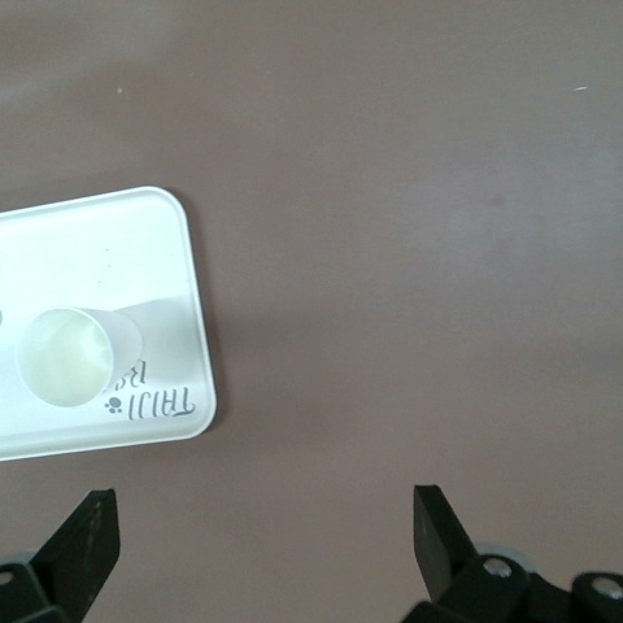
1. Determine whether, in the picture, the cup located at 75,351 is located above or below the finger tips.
Above
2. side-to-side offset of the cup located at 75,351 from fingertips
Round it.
Left 7 inches
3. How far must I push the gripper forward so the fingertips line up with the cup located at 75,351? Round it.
11 inches
